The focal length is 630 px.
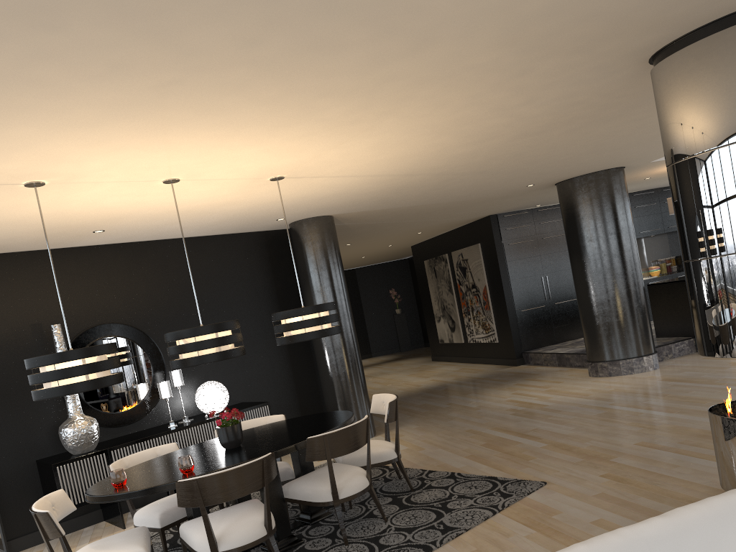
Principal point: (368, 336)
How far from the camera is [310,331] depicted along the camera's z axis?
489 centimetres

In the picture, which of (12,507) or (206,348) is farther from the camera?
(12,507)

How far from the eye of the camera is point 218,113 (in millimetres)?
3324

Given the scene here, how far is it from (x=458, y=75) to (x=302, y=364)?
5.03m

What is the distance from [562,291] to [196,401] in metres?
7.49

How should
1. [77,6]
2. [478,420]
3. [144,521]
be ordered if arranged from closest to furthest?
[77,6]
[144,521]
[478,420]

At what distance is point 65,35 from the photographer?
2.23 meters

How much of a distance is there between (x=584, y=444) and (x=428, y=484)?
149cm

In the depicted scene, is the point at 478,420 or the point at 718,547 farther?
the point at 478,420

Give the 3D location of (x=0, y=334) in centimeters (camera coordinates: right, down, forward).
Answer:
(-340, -2, 587)

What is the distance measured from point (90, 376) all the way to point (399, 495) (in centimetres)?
258

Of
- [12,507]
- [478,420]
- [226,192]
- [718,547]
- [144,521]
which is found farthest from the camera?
[478,420]

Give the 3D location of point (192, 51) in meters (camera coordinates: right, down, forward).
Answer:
(-0.71, -1.15, 2.55)

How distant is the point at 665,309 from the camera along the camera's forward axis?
9603 mm

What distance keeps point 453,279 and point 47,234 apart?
880 cm

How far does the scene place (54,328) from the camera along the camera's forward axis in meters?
5.80

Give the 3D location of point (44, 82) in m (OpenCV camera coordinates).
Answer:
(-1.31, -1.03, 2.57)

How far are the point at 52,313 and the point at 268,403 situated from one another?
233cm

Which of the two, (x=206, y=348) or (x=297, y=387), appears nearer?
(x=206, y=348)

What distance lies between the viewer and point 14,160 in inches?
135

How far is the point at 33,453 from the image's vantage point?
596cm

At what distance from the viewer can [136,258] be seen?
675cm

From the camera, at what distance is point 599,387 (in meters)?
8.09
